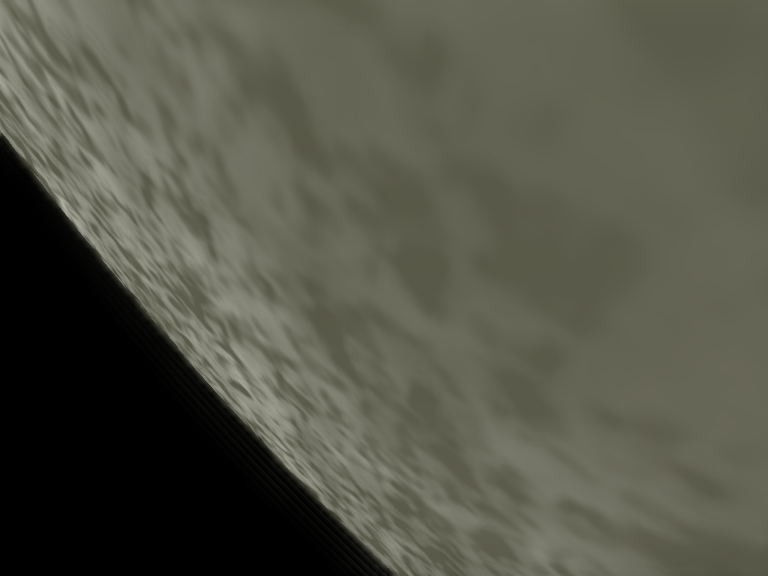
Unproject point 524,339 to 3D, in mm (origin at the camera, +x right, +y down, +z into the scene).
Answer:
(48, 17, 164)

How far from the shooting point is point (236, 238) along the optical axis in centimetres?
27.5

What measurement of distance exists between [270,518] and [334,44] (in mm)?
135

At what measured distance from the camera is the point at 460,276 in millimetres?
166

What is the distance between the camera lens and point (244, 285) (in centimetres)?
31.4

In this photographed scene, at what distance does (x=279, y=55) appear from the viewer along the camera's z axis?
15.8 cm

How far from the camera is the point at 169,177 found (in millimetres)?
285

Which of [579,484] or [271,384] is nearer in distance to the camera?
[579,484]

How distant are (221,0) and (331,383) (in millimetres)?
225

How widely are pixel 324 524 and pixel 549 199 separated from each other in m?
0.12

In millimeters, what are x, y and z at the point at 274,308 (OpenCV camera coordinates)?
(-69, 13, 304)

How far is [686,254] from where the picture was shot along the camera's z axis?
109mm

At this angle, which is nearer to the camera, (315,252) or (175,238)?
(315,252)

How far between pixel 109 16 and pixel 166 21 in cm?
4.9

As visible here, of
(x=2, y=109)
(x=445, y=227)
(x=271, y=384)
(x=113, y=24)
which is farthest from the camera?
(x=2, y=109)

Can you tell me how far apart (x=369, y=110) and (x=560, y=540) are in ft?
0.72

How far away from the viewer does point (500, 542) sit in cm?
29.4

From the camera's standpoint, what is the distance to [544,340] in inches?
6.21

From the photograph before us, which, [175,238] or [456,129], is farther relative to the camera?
[175,238]

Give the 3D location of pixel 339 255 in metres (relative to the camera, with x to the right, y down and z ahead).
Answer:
(-0.019, -0.014, 0.211)

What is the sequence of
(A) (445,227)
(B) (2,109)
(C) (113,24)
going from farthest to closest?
(B) (2,109)
(C) (113,24)
(A) (445,227)

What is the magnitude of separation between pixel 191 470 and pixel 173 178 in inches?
9.24

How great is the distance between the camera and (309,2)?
0.14 metres
